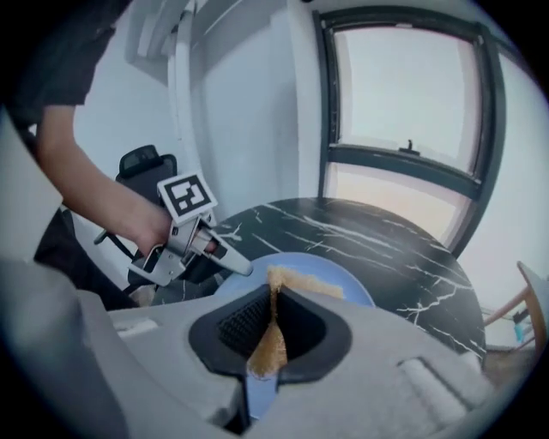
What depth does the camera see pixel column 276, row 325 at? Round it. Reply in plain English.
Answer:
I'd say 10 cm.
What's the camera's distance to pixel column 383, row 177? Round it. Reply in plain English.
Answer:
Estimated at 57 cm.
i need the depth for pixel column 323, row 172
Round it. Reply in plain English.
Answer:
Maybe 69 cm.
Could you estimate how far pixel column 374, row 290 is from the camera? Round it. Reply in plain English.
Answer:
Roughly 19 cm.
Need depth of pixel column 301, row 177 from the camera. Round it. Reply in plain English.
Answer:
54 cm, roughly.
From this vantage point, how far off is pixel column 368, row 189? Round it. Reply in plain English.
Answer:
Depth: 66 cm.
How far does the camera sit from pixel column 328, row 141? Round it. Reply in plain English.
Answer:
Maybe 61 cm.
